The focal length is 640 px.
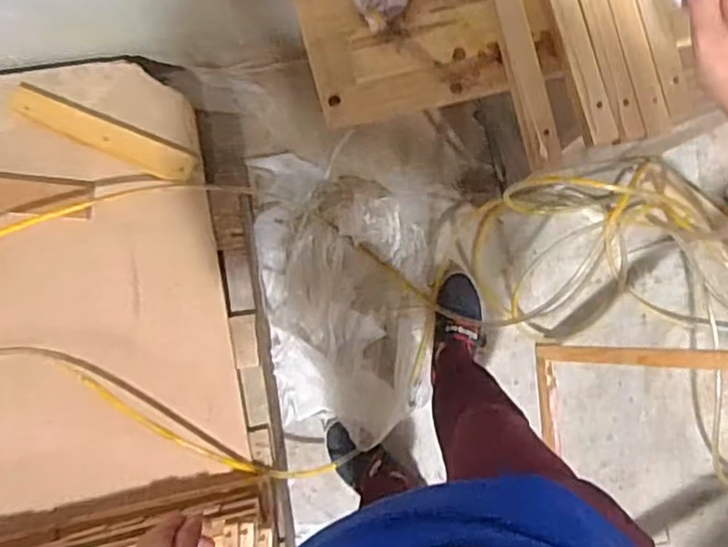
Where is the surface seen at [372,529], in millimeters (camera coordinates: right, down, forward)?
(10, 161, 430)

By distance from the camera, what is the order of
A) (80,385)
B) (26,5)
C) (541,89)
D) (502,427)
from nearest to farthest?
1. (541,89)
2. (502,427)
3. (26,5)
4. (80,385)

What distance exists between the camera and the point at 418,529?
413 mm

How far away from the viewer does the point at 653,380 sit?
126.1 cm

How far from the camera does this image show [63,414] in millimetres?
1184

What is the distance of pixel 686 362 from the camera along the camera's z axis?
97.2 cm

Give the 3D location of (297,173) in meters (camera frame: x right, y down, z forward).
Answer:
(-0.121, -0.200, 1.295)

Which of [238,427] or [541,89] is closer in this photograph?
[541,89]

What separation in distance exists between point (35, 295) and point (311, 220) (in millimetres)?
465

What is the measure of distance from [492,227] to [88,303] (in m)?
0.728

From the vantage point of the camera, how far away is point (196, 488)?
1182 millimetres

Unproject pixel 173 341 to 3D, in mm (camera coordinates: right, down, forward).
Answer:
(-308, 110, 1181)

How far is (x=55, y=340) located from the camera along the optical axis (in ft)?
3.876

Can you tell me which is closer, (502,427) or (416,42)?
(416,42)

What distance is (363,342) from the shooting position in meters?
1.282

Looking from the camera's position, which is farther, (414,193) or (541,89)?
(414,193)

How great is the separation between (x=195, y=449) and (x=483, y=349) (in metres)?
0.531

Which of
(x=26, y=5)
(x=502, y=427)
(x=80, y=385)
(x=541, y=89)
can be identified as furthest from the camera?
(x=80, y=385)

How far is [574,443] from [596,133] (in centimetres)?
94.6

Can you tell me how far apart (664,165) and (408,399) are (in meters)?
0.692

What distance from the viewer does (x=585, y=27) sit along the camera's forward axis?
1.467 feet

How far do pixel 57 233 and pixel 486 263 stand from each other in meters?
0.754

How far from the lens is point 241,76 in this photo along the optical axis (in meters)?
1.306
